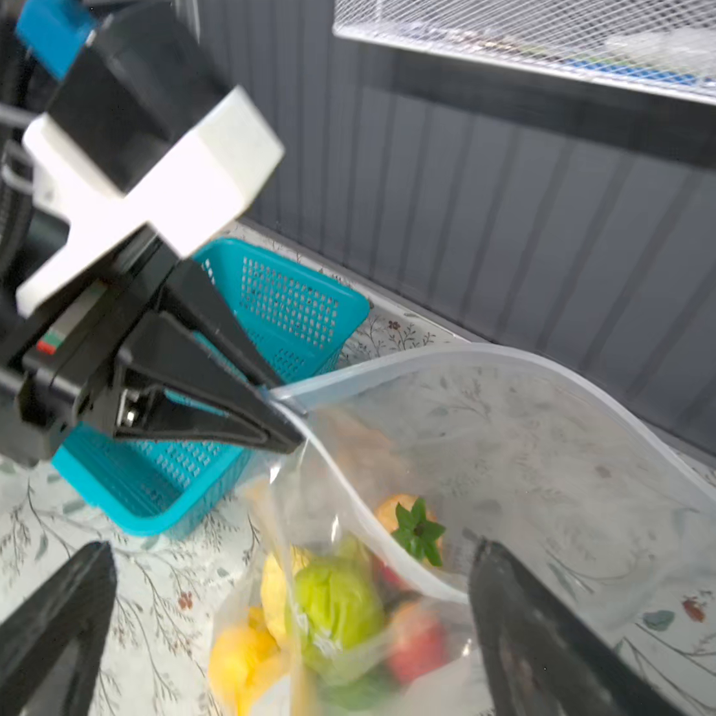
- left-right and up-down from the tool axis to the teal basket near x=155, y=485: left 14.6 cm, down 27.6 cm
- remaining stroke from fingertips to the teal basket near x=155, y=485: 28.4 cm
